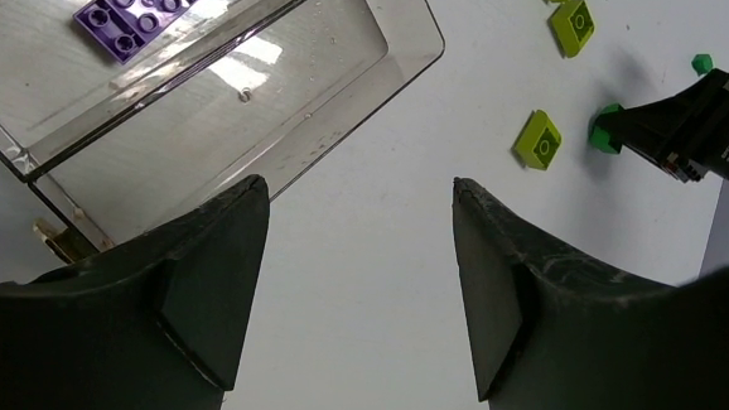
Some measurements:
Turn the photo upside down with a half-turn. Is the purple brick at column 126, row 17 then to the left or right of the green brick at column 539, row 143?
right
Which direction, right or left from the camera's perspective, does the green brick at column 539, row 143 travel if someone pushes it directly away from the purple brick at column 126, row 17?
right
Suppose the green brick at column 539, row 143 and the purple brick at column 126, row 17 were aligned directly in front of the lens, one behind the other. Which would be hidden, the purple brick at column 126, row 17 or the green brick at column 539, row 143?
the green brick
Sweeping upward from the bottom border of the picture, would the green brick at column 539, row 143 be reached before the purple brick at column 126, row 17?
yes
